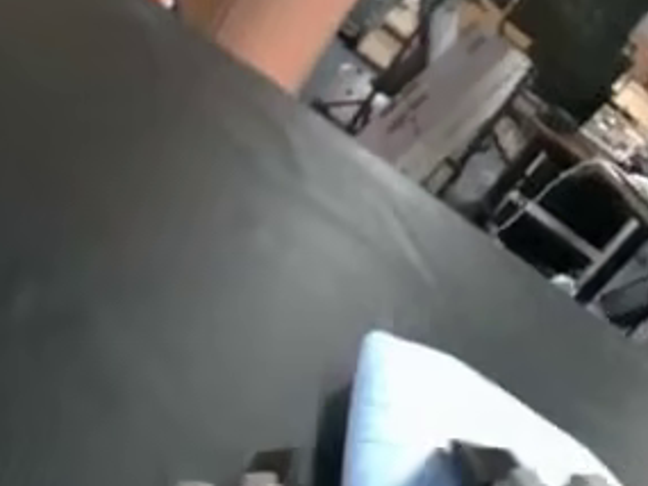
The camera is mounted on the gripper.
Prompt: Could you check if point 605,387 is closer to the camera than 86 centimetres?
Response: yes

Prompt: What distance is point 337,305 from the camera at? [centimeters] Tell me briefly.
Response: 33.7 centimetres, roughly.

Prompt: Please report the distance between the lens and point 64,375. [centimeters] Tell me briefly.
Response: About 20.9 centimetres.

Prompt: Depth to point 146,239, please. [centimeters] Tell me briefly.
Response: It's about 29.6 centimetres away.

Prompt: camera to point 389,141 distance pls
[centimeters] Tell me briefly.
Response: Approximately 281.1 centimetres.

